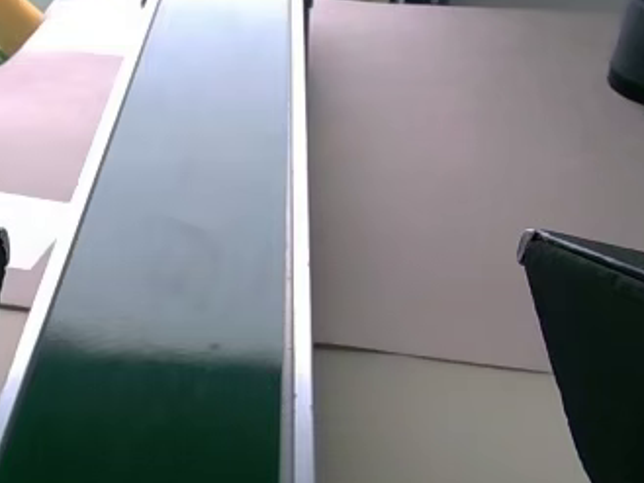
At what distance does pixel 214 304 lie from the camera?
0.756ft

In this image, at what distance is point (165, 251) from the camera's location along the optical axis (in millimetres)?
251

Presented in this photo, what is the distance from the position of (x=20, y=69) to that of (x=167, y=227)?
31.1 centimetres

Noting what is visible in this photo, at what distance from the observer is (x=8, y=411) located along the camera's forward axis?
0.194 meters

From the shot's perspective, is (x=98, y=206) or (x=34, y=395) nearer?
(x=34, y=395)

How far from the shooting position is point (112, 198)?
0.275 meters

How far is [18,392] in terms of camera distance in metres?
0.200

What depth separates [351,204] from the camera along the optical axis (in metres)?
0.399

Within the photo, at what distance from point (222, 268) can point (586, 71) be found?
14.74 inches

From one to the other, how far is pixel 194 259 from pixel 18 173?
20.8 cm

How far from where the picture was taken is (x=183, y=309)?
228mm

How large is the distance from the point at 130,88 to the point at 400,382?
18.3 cm

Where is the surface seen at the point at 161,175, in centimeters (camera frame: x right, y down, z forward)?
(-6.1, -2.5, 28.8)

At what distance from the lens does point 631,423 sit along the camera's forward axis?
86 millimetres

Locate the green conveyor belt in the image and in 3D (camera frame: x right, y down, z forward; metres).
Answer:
[175, 315], at (-0.044, 0.022, 0.226)

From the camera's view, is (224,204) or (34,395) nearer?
(34,395)

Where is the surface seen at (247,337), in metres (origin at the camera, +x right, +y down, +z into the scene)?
(-0.022, 0.027, 0.220)
